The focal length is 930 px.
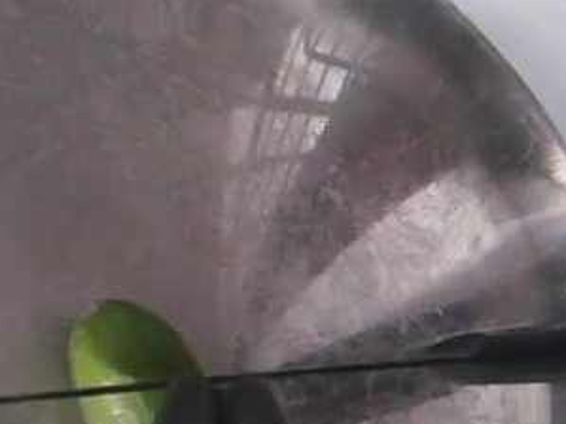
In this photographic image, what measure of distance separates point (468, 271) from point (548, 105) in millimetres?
87

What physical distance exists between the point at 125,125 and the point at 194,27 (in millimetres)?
33

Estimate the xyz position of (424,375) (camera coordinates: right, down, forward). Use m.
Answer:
(0.037, 0.043, 0.247)

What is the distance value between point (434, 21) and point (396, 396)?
0.340 feet

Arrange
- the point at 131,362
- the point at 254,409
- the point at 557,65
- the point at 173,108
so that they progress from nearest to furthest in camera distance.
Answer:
the point at 254,409 → the point at 131,362 → the point at 173,108 → the point at 557,65

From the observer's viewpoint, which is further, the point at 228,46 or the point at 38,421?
the point at 228,46

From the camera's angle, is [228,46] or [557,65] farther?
[557,65]

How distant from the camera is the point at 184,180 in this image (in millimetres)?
221

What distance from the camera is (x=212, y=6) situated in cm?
23.3

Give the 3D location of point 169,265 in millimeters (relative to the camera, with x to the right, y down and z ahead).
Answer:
(-26, 12, 213)

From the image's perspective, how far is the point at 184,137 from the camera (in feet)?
0.735

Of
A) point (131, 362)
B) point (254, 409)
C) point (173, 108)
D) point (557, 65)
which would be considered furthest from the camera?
point (557, 65)

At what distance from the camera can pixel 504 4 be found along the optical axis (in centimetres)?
32.1

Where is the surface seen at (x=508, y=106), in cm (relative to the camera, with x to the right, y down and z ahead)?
(6.4, -3.0, 27.2)

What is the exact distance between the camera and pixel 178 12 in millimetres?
228

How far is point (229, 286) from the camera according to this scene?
220 mm

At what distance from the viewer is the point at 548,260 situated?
27.1 centimetres

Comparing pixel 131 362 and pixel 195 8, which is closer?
pixel 131 362

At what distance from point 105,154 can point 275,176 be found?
46 millimetres

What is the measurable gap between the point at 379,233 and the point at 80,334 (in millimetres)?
92

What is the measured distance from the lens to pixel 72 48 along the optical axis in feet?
0.696

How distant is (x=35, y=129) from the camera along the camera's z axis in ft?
0.672

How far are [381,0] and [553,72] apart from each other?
93mm
